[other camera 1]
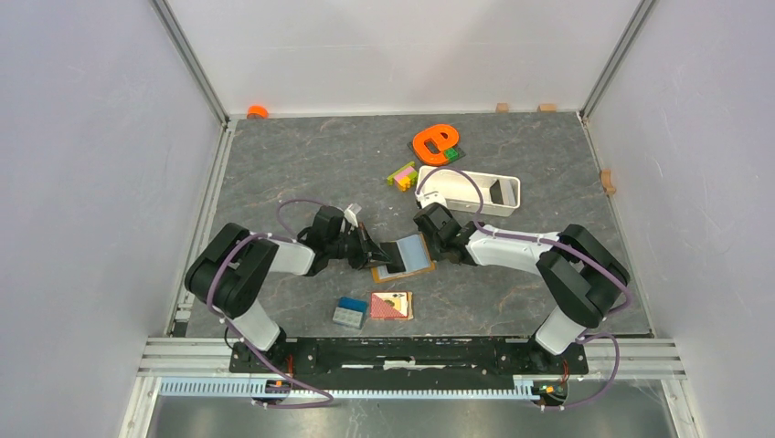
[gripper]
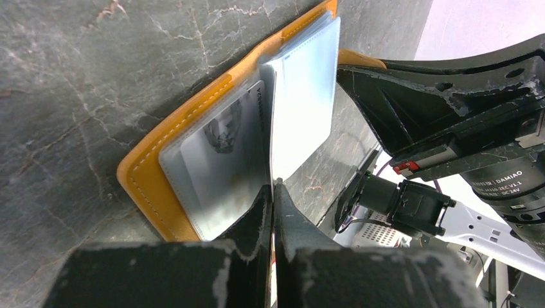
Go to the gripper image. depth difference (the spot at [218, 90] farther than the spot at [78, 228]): 2.4 cm.
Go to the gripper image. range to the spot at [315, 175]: 28.4 cm.
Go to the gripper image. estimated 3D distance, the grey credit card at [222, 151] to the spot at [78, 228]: 5.7 cm.
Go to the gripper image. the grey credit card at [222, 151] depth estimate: 12.0 cm.
